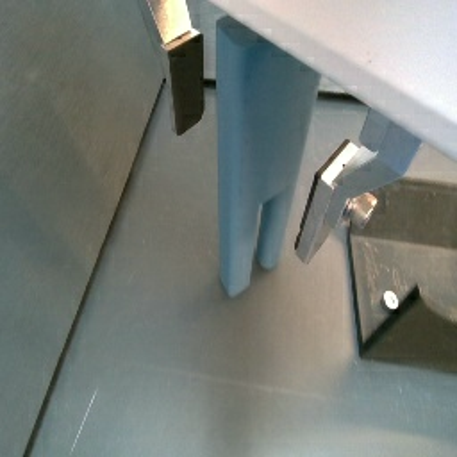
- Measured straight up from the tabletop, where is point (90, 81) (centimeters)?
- Approximately 5.3 centimeters
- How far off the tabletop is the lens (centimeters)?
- Approximately 20.2 centimeters
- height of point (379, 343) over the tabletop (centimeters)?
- Approximately 2.5 centimeters
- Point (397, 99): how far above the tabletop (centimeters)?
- Approximately 16.5 centimeters
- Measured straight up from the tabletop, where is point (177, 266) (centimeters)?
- Approximately 0.0 centimeters
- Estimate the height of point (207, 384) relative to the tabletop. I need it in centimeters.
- Approximately 0.0 centimeters
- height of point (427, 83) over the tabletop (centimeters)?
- Approximately 16.8 centimeters
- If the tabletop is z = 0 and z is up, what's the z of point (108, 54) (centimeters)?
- Approximately 5.2 centimeters
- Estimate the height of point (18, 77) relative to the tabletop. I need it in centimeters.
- Approximately 8.3 centimeters
